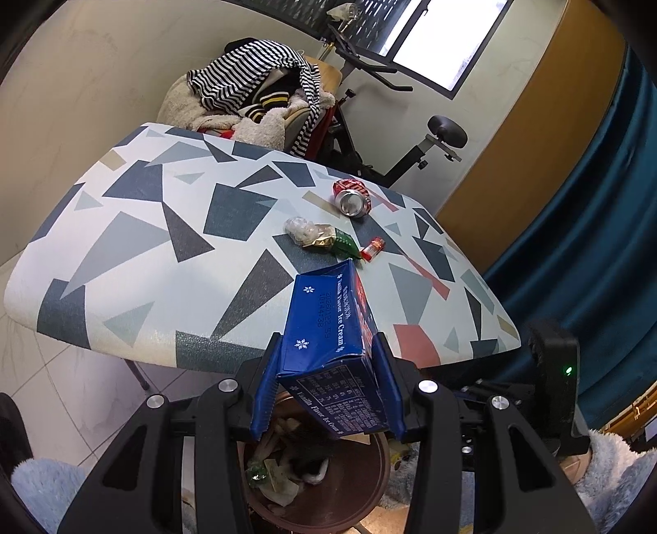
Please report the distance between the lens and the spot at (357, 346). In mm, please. 91 mm
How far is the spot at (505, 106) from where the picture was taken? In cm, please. 88.7 cm
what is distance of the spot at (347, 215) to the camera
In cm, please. 51.6 cm
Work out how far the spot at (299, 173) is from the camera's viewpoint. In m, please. 0.573 m
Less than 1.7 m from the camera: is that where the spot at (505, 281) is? Yes
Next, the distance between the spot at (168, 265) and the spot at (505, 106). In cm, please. 160.2 cm
